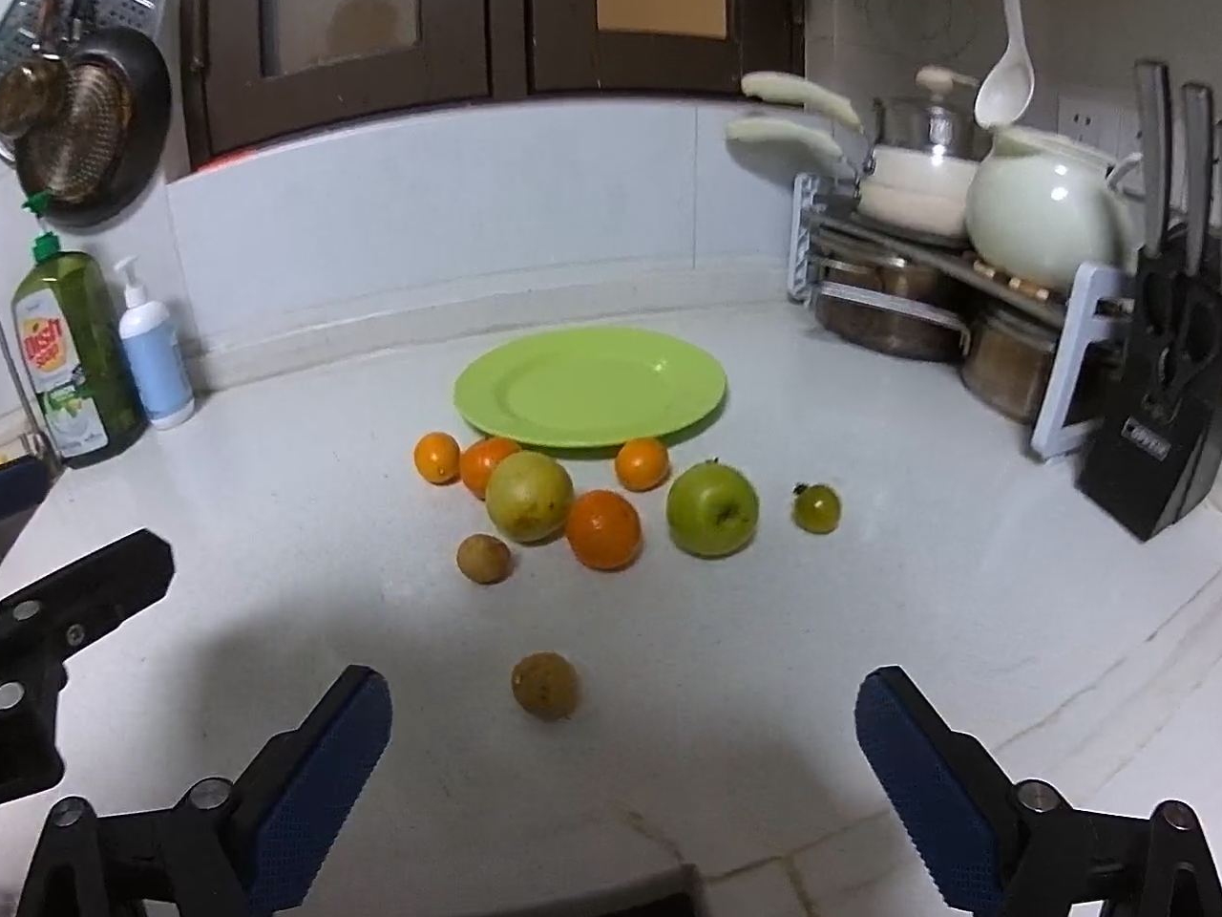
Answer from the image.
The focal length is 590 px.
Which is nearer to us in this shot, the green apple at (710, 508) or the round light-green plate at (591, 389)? the green apple
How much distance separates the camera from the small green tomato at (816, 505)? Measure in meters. 0.327 m
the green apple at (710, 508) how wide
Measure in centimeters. 5.0 cm
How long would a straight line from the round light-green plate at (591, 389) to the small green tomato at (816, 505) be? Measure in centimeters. 23.3 cm
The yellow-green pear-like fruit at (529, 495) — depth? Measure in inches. 12.3 in
